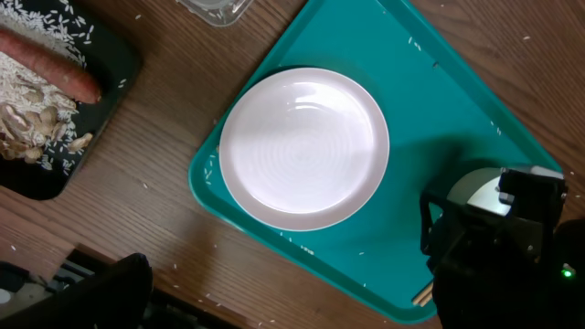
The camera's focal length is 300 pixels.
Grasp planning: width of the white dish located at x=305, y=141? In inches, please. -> 7.5
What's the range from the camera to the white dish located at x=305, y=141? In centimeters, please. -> 33.6
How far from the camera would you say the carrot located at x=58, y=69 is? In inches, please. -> 10.2
